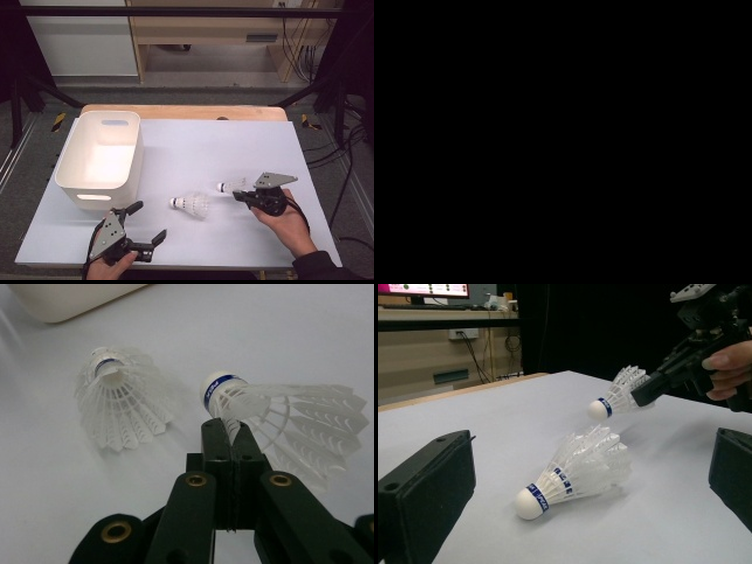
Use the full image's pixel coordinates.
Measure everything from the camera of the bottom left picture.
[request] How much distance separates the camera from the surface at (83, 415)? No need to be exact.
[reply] 21 cm
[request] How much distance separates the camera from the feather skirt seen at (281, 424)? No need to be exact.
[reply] 12 cm
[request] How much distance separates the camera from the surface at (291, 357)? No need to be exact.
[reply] 23 cm
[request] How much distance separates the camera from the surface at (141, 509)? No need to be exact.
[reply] 16 cm
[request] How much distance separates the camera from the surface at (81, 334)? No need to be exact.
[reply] 29 cm
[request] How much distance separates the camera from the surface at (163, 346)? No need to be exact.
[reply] 26 cm
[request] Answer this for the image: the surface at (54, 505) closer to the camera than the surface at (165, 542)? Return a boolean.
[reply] false
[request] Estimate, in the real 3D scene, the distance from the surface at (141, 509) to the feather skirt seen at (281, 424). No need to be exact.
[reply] 10 cm
